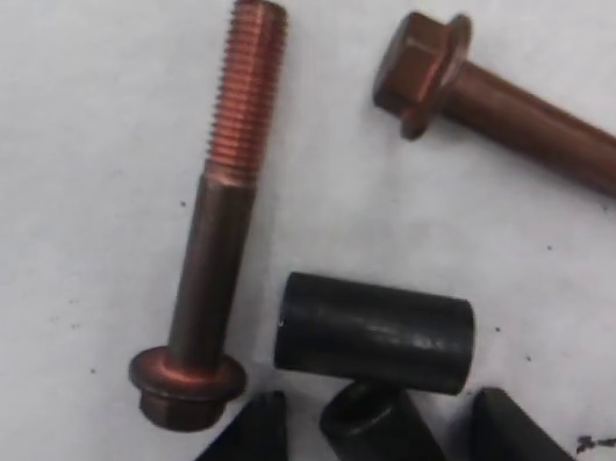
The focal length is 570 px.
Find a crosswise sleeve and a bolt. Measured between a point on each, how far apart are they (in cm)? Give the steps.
Crosswise sleeve: at (374, 332), depth ~ 9.9 cm
Bolt: at (215, 267), depth ~ 9.7 cm
Offset across the image ~ 2.9 cm
Depth offset = 9.9 - 9.7 = 0.2 cm
Distance = sqrt(offset across the image**2 + depth offset**2) = sqrt(2.9**2 + 0.2**2) = 2.9 cm
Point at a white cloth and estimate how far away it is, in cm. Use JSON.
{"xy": [93, 93], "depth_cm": 9.2}
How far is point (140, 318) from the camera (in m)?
0.106
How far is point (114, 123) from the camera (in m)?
0.094
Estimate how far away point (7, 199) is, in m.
0.098
